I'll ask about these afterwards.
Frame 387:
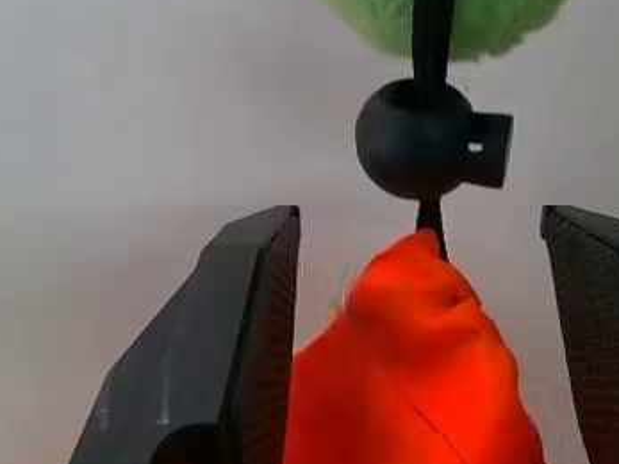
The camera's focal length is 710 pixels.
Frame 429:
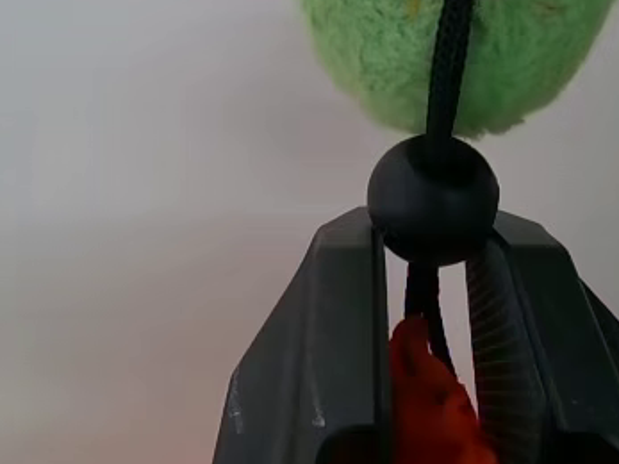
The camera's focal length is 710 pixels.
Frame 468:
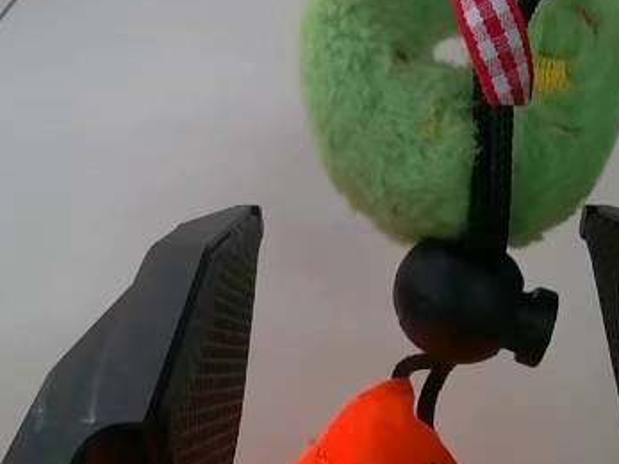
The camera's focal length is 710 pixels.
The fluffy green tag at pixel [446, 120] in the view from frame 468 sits 8.6 centimeters from the camera.
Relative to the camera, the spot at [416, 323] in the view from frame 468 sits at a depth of 8.6 centimeters.
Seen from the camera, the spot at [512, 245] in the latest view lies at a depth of 9.1 centimeters.
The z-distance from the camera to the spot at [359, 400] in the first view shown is 9.7 centimeters.
